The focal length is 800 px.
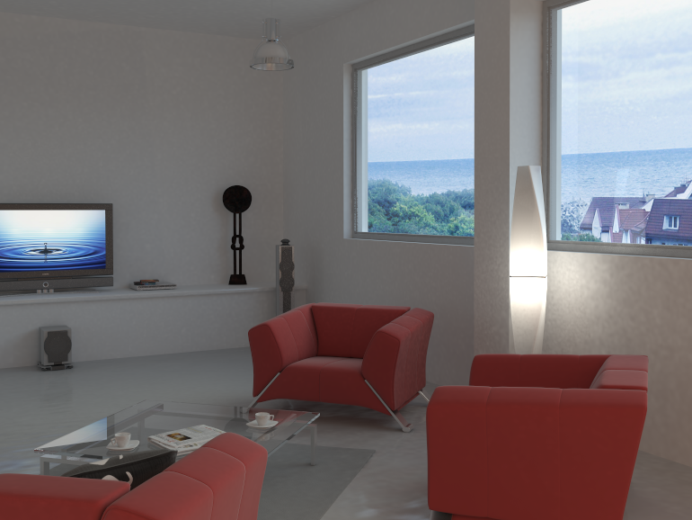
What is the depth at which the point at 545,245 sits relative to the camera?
523cm

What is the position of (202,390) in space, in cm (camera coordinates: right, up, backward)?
(-119, -108, -662)

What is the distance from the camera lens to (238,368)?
7.56 meters

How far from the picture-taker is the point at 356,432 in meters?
5.40

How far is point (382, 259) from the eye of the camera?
299 inches

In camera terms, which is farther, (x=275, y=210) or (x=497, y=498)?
(x=275, y=210)

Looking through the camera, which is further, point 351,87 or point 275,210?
point 275,210

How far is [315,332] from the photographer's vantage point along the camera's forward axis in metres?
6.31

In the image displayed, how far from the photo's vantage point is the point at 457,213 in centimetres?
676

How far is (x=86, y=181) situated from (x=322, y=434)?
449 cm

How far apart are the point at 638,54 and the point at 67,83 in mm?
5775

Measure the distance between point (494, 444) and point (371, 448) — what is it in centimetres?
165

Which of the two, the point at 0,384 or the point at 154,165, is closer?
the point at 0,384

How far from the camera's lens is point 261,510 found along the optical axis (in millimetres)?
3976

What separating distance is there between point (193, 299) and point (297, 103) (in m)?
2.55

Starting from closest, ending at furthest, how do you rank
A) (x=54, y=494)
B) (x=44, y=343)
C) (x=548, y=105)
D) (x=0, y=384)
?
1. (x=54, y=494)
2. (x=548, y=105)
3. (x=0, y=384)
4. (x=44, y=343)

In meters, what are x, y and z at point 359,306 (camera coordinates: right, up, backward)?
(0.10, -0.36, -6.32)

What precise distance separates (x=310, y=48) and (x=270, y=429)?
5487mm

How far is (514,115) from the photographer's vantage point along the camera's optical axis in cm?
567

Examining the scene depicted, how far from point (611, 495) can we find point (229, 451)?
1663 mm

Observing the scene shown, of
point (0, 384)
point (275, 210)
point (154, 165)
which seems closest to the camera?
point (0, 384)

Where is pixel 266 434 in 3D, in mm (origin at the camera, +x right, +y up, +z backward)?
(-424, -930, -4278)

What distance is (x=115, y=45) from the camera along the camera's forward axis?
8.47 m
